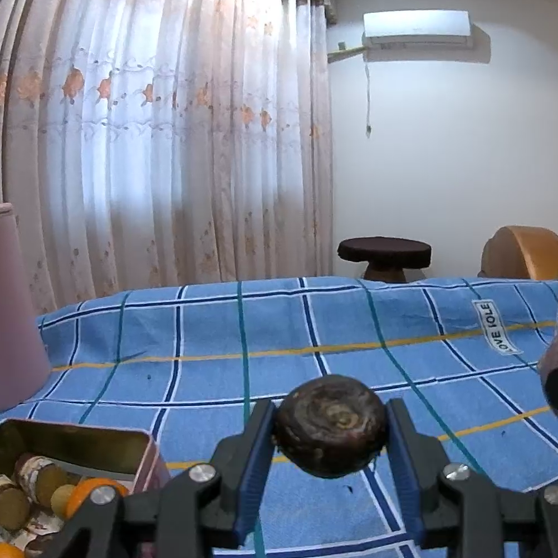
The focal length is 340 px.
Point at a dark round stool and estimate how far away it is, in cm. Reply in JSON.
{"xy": [384, 251], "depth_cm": 199.7}
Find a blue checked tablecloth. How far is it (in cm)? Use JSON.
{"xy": [395, 343], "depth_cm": 38.9}
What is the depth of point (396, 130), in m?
2.215
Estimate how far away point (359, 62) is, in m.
2.063
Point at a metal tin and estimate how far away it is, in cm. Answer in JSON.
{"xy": [78, 435], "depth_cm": 17.7}
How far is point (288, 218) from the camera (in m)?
2.033
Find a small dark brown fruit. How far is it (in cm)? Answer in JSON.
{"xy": [331, 425], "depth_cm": 10.3}
